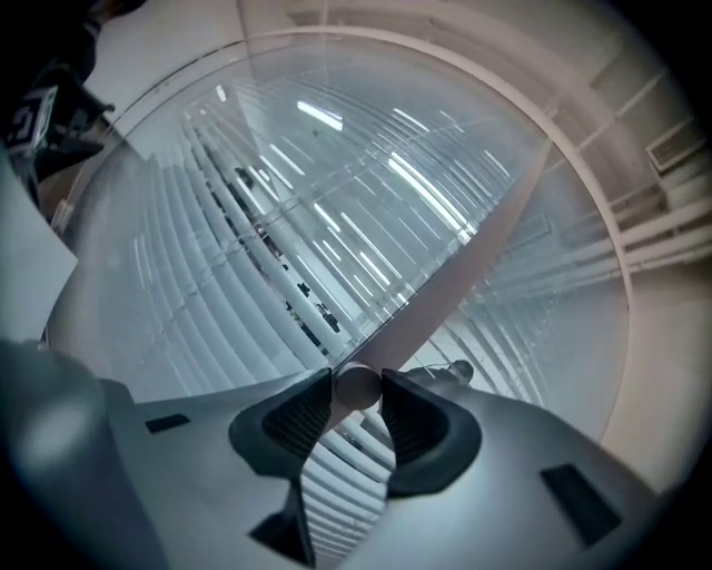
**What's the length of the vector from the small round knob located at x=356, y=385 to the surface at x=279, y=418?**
5.6 centimetres

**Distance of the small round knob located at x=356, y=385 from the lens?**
10.1 centimetres

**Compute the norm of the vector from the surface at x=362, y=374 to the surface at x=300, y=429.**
4.9 centimetres

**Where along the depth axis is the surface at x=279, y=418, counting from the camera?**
5.6 centimetres

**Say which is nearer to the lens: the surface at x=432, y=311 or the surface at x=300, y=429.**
The surface at x=300, y=429

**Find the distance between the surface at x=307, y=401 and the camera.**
7.6 centimetres

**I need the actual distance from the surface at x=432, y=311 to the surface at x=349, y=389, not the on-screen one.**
7.8 centimetres

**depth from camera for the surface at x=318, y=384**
8.9 centimetres

